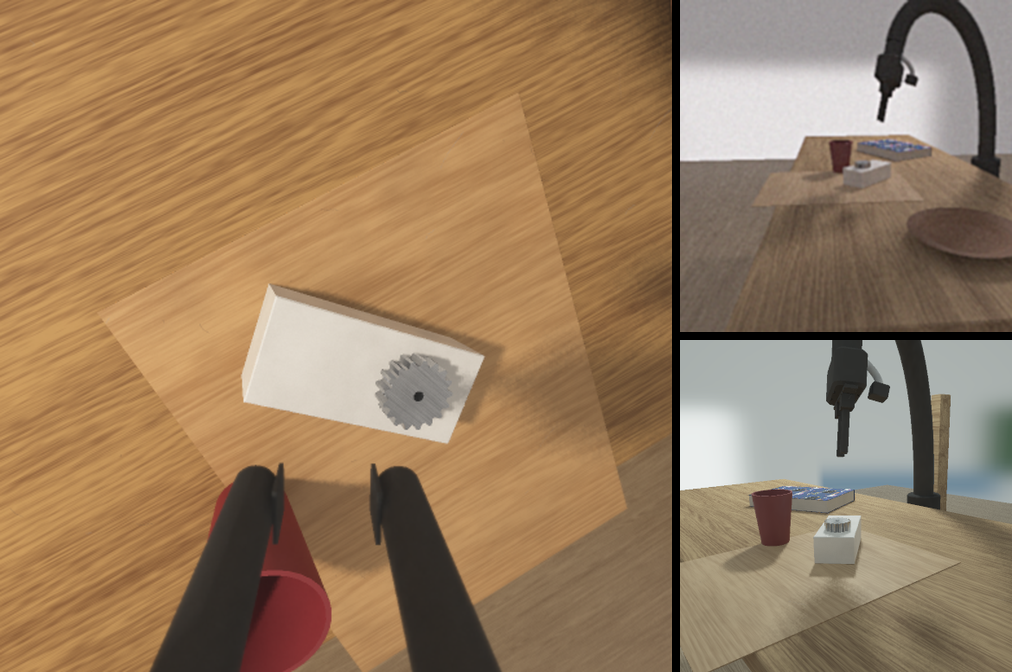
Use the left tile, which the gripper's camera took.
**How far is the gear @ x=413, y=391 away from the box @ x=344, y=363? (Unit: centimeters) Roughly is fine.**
approx 4 centimeters

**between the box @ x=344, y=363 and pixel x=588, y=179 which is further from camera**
Pixel x=588, y=179 is deeper.

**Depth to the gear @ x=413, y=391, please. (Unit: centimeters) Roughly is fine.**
Depth: 22 centimeters.

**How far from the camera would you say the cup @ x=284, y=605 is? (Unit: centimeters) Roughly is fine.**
That's 24 centimeters.

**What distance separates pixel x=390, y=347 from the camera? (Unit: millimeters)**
Estimated at 227 millimeters.

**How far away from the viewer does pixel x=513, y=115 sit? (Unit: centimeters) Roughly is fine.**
Estimated at 25 centimeters.

